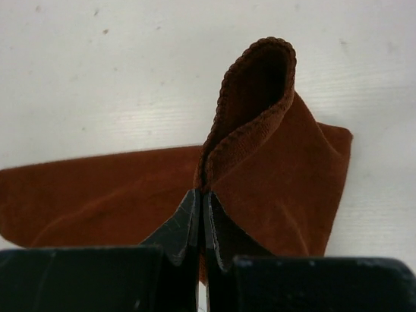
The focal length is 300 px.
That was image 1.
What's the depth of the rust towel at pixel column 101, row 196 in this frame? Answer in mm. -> 385 mm.
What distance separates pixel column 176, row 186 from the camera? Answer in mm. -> About 354 mm from the camera.
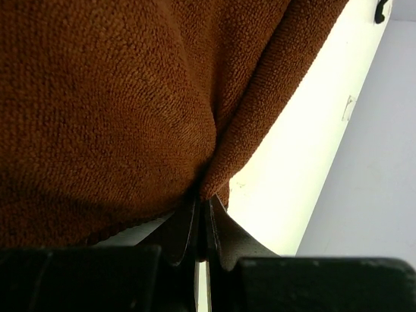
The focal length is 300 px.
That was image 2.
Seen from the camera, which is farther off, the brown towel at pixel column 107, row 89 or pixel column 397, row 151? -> pixel column 397, row 151
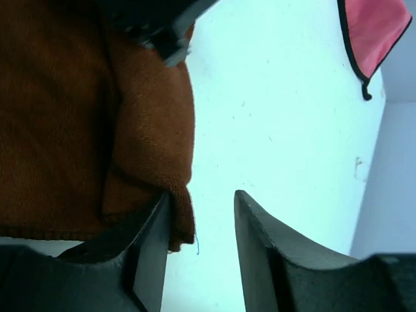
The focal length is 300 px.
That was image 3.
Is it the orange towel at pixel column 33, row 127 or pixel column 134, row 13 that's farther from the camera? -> That would be the orange towel at pixel column 33, row 127.
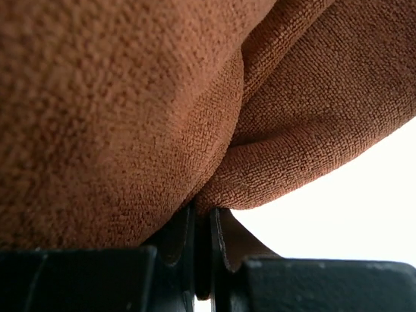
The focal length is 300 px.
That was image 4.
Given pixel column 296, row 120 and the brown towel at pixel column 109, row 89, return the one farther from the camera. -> I think pixel column 296, row 120.
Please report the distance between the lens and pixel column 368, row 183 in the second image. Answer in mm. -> Depth: 585 mm.
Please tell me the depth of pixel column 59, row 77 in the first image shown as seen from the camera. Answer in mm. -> 392 mm, roughly.
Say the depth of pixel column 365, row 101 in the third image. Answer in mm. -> Looks like 605 mm.
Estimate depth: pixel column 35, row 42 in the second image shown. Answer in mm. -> Close to 59 mm.
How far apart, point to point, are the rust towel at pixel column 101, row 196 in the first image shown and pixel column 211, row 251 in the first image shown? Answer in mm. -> Around 339 mm, point to point.
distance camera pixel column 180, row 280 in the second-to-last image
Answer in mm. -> 238 mm or so.
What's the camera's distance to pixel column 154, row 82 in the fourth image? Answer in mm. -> 65 mm, roughly.
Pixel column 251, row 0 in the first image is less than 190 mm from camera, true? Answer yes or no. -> no
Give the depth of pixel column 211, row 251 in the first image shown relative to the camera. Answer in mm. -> It's 76 mm away.
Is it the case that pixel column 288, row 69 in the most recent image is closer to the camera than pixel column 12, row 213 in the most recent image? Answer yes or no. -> no
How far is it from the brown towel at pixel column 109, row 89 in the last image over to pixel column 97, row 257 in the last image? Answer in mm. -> About 32 mm apart.
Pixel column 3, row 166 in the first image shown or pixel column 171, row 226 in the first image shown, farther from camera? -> The farther one is pixel column 3, row 166 in the first image shown.
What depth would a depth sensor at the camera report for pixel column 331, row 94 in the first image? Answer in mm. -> Close to 305 mm.
